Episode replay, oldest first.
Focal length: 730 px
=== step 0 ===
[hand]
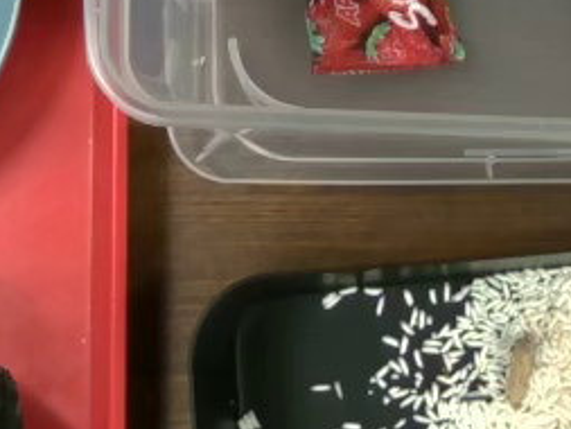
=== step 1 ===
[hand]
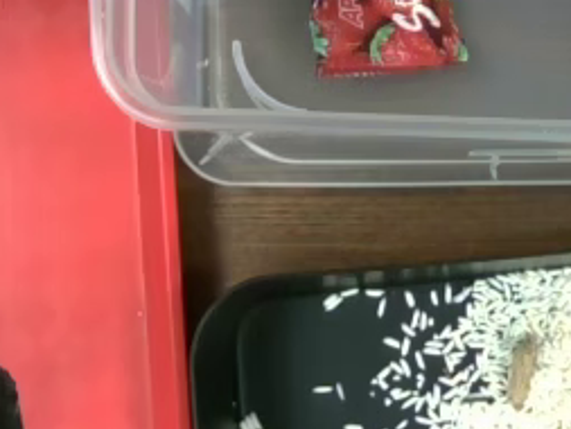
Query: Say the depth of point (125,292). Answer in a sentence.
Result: Relative to the camera, point (125,292) sits at a depth of 27.2cm.
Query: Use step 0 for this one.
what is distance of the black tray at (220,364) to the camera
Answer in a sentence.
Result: The z-distance from the camera to the black tray at (220,364) is 26.5cm.
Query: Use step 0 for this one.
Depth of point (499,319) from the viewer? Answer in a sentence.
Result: The estimated depth of point (499,319) from the camera is 26.9cm.
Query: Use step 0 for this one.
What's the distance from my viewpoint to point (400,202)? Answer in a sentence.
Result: The estimated depth of point (400,202) from the camera is 27.1cm.
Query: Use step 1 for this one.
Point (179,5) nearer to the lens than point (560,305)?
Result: Yes
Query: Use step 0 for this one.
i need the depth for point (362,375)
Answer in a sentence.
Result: From the lens, point (362,375) is about 27.0cm away.
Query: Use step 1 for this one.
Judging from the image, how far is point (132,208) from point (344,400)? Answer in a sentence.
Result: The estimated distance from point (344,400) to point (132,208) is 10.2cm.
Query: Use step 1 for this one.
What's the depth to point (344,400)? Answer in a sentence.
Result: The distance from the camera to point (344,400) is 27.0cm.
